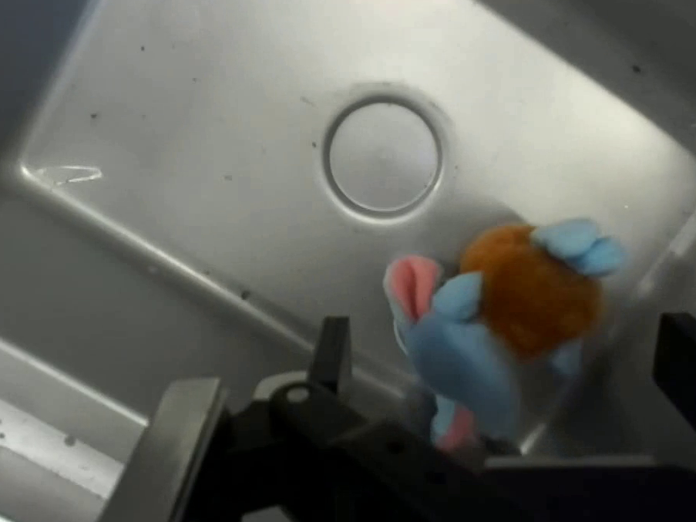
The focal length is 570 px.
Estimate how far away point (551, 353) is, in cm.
18.6
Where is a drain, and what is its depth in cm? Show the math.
Pixel: (384, 158)
Endpoints: (327, 157), (439, 157)
Size in the image = 439 - 327 = 112 px
Physical size ≈ 3.9 cm
Depth = focal length × physical size / size in the image = 570 × 3.9 / 112 = 19.8 cm
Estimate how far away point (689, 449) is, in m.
0.16
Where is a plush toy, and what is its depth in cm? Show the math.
Pixel: (512, 314)
Endpoints: (411, 362), (601, 300)
Size in the image = √((601 - 411)² + (362 - 300)²) = 200 px
Physical size ≈ 6.4 cm
Depth = focal length × physical size / size in the image = 570 × 6.4 / 200 = 18.2 cm
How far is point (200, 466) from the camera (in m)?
0.09
